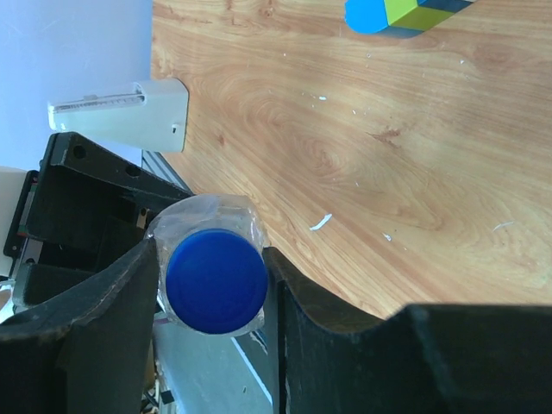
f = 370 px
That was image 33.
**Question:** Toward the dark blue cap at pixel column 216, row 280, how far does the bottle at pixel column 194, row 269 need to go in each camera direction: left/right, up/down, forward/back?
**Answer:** right 0.7 cm / down 0.4 cm / forward 0.0 cm

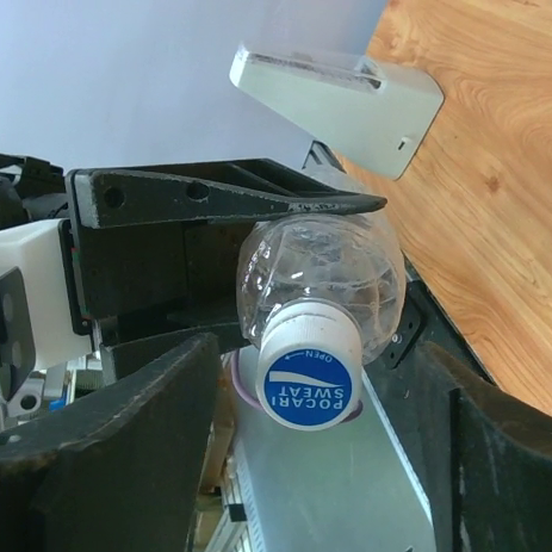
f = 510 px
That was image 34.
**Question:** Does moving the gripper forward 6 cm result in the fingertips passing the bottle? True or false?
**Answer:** true

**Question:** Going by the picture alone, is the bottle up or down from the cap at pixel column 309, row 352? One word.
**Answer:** up

